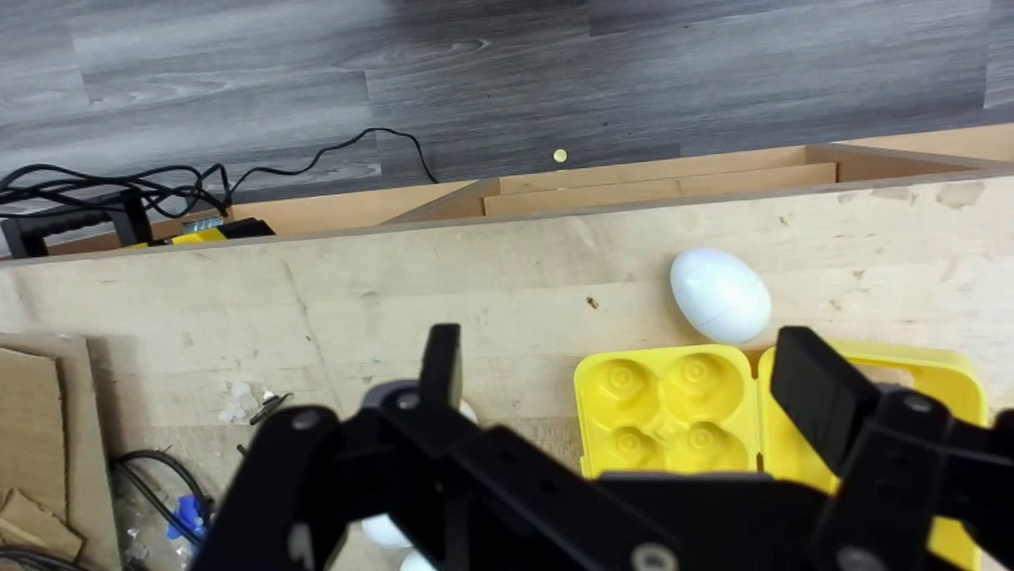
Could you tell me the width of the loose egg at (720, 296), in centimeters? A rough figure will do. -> My estimate is 6 centimeters.
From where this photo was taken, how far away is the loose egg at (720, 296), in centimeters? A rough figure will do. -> 32 centimeters, roughly.
